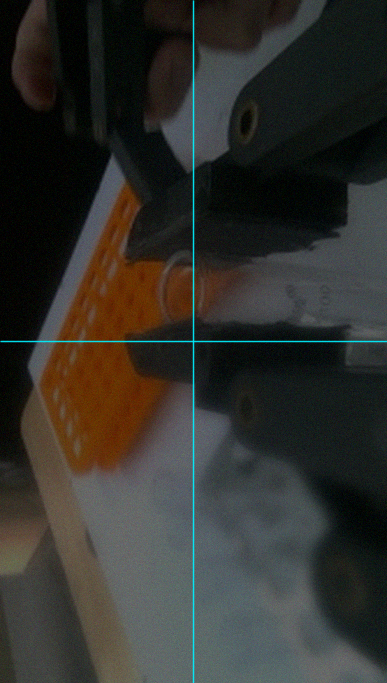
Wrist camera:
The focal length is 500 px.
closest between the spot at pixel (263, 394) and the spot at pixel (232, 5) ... spot at pixel (263, 394)
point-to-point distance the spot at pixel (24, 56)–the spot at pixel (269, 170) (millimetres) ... 191
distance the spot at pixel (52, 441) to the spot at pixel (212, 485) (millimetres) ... 410
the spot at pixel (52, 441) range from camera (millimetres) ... 603
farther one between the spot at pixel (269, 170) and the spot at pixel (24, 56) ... spot at pixel (24, 56)
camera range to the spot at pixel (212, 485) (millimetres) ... 239
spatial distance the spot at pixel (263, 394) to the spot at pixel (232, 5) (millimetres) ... 195
